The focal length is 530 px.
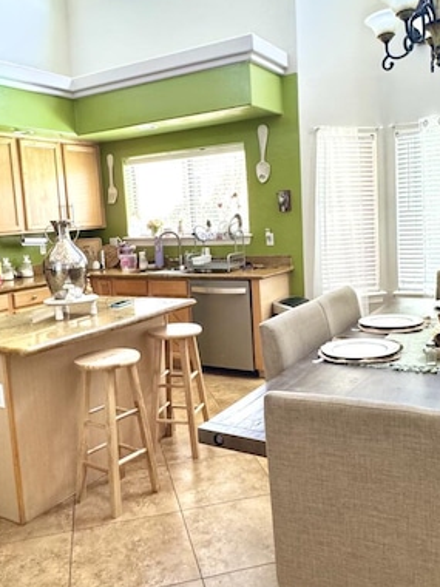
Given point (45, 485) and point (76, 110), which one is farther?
point (76, 110)

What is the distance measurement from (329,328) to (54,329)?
1355mm

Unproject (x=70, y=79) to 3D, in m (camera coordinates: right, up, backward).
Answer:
(-1.48, 2.12, -5.19)

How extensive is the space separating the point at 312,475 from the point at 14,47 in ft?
17.4

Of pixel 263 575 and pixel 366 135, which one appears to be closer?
pixel 263 575

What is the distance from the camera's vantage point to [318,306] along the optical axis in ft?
8.34

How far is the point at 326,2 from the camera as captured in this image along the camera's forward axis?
15.2 ft

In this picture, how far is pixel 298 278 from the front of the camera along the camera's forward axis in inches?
192

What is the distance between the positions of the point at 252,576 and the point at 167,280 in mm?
3095

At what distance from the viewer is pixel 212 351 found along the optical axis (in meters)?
4.78

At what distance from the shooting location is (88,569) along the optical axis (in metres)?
2.26

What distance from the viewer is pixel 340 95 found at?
188 inches

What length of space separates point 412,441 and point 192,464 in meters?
2.22

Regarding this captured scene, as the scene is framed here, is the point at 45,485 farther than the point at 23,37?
No

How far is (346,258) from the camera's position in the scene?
16.2 feet

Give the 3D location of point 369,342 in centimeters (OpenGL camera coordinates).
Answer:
(64, -20, -226)

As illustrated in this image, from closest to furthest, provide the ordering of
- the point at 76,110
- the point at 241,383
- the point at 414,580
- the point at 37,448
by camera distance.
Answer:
the point at 414,580, the point at 37,448, the point at 241,383, the point at 76,110

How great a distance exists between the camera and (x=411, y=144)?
477 cm

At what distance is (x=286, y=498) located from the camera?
53.5 inches

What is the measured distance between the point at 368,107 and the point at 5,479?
422 cm

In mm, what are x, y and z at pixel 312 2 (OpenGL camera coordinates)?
(818, 2566, -4578)

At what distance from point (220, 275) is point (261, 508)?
230cm

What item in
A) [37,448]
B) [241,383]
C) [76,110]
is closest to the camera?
[37,448]
